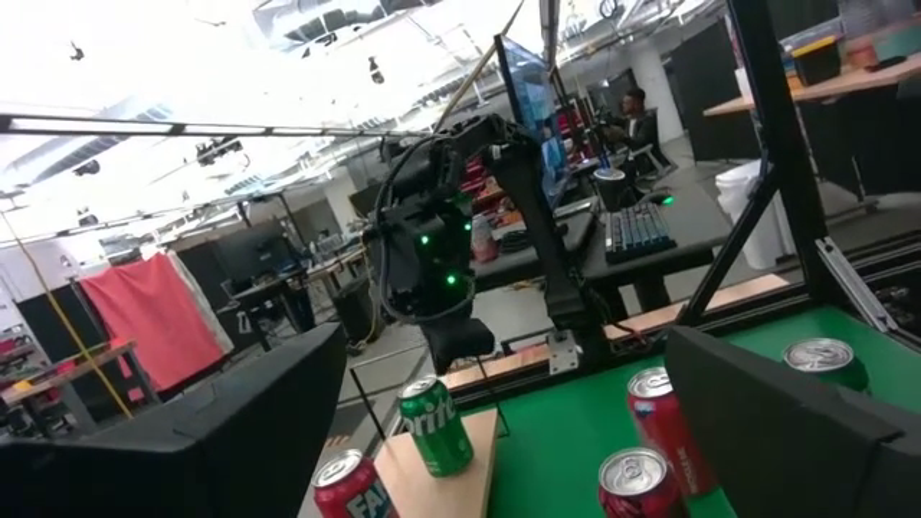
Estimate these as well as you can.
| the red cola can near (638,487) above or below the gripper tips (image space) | Below |
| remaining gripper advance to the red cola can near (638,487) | 0.180 meters |
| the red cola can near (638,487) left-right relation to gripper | Right |
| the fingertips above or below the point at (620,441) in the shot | Above |
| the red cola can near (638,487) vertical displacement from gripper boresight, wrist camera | 0.228 meters down |
